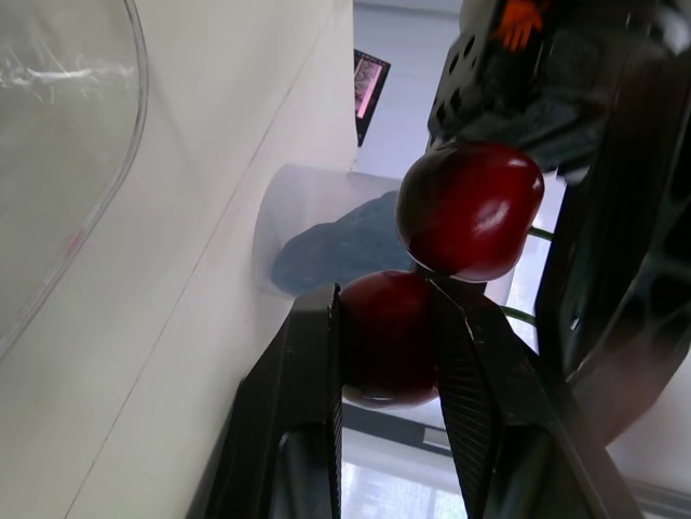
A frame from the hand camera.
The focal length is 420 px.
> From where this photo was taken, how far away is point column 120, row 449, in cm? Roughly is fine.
28
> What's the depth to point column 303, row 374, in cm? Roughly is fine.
6
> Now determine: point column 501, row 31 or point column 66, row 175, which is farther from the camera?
point column 66, row 175
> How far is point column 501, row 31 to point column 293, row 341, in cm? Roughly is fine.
8
